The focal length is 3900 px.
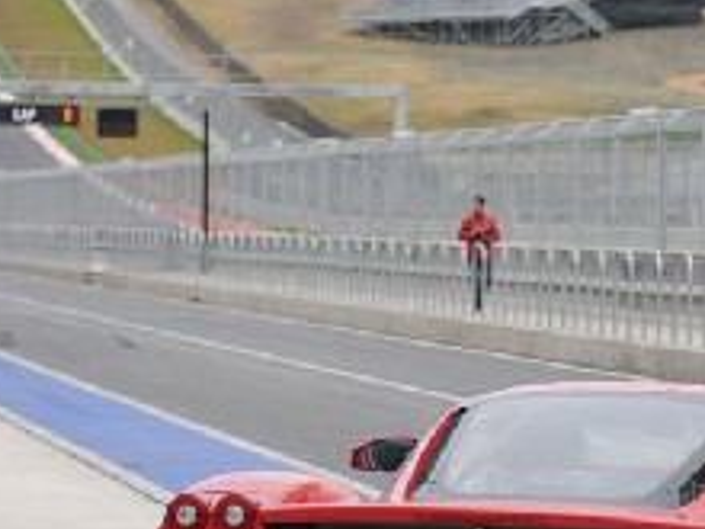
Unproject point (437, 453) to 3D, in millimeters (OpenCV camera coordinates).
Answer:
(232, 516, 10633)

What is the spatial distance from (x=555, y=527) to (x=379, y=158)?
185 feet

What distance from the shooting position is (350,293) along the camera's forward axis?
200ft

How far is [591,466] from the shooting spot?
1044 cm

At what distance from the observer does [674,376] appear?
41044 millimetres

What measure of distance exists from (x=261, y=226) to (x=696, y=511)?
224 feet

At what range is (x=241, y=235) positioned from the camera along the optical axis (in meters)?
73.7

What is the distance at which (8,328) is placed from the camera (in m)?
54.2

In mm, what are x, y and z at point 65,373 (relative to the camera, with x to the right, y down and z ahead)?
(-2921, 1111, 39845)

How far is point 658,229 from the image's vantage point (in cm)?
5165

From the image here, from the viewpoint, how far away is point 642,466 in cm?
1042

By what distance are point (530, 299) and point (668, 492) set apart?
40.3 meters

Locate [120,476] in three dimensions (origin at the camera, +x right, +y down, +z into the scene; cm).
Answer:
(-140, 128, 2363)

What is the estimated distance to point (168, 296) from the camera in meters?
76.8

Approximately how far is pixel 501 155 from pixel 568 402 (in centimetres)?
4775

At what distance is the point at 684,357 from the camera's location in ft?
131
